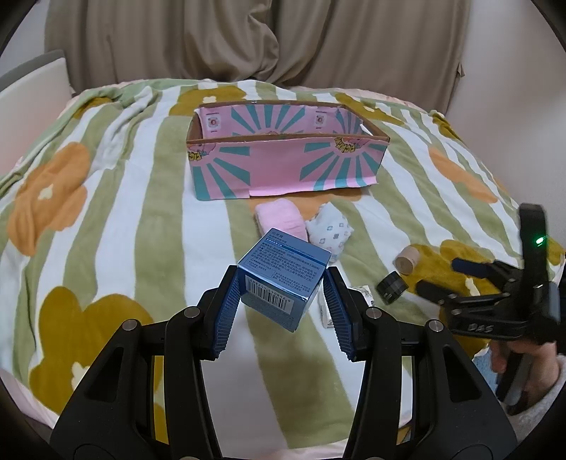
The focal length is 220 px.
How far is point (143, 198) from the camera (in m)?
0.323
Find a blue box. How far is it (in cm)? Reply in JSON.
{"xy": [279, 274], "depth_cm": 9.6}
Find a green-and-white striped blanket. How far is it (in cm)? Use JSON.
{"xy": [105, 225], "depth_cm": 27.4}
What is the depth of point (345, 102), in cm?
72.5
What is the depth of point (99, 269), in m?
0.225
